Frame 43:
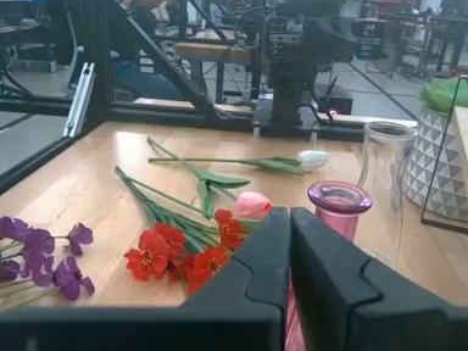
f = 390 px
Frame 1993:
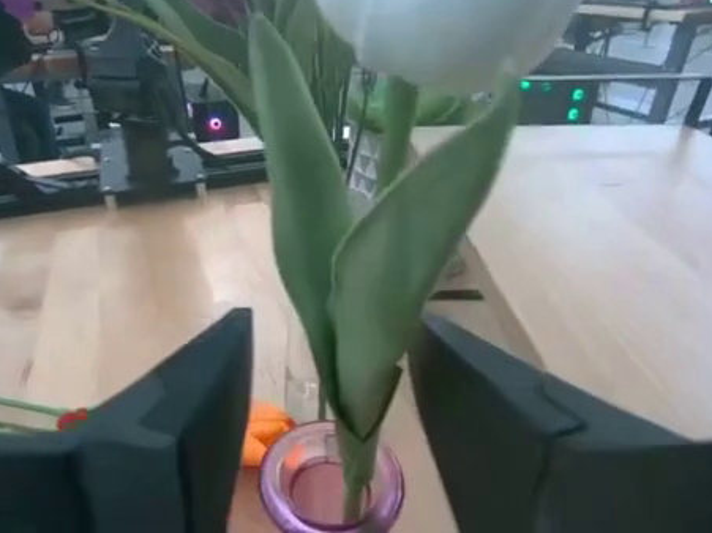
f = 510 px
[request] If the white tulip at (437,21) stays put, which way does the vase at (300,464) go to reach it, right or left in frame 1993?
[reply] right
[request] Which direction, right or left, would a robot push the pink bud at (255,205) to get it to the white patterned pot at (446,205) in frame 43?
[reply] right
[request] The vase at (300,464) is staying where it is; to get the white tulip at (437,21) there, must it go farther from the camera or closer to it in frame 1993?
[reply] farther
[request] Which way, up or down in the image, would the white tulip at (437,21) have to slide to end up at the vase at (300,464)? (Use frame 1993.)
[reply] down
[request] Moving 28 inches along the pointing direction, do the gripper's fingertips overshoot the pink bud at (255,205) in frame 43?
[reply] yep
